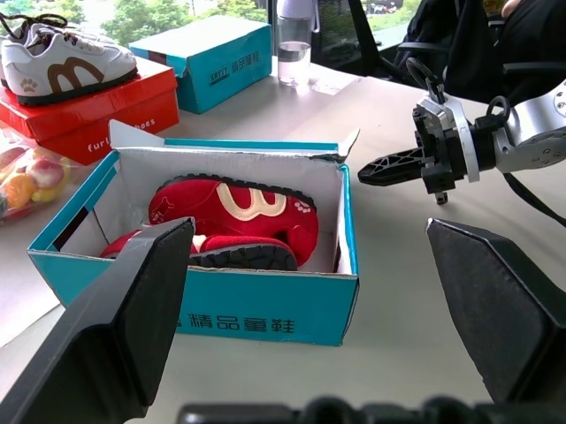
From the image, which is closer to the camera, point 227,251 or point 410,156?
point 227,251

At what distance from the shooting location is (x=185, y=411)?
4.9 centimetres

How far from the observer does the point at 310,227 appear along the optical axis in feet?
0.989

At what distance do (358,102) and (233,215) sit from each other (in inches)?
14.73

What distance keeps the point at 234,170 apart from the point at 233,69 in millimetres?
340

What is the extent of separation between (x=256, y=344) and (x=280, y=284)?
0.069 metres

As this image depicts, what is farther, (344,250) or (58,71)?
(58,71)

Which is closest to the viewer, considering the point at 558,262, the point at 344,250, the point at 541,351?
the point at 541,351

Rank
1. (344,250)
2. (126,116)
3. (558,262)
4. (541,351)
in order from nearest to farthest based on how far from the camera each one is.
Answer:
(541,351) → (344,250) → (558,262) → (126,116)

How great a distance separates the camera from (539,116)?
0.275 meters

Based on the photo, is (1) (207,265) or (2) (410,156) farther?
(2) (410,156)

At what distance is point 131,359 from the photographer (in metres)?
0.063

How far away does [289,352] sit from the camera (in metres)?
0.251

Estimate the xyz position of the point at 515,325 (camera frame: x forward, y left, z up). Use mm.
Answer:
(66, -45, -22)

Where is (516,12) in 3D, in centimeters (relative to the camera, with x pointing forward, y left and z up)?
(105.2, -71.9, 61.3)

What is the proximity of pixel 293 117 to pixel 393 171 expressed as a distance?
0.814 ft

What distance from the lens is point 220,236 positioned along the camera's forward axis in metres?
0.274

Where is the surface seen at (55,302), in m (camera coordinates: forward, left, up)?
(0.281, 0.184, -0.073)

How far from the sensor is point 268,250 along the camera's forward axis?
26.1cm

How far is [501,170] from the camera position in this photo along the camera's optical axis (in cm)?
30.6

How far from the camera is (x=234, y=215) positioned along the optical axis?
30.4 cm

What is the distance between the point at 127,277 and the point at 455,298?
0.077 metres

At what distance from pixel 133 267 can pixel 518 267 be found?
7.8 cm
